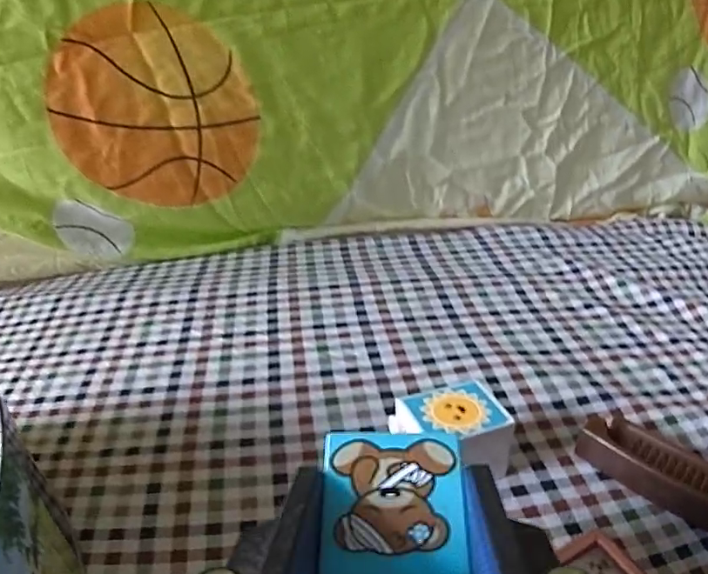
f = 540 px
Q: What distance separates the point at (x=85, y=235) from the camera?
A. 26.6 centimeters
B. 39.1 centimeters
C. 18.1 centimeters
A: B.
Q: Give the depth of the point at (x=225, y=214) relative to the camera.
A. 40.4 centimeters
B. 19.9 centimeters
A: A.
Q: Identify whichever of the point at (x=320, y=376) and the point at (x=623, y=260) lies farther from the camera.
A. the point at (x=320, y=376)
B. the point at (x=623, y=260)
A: B.
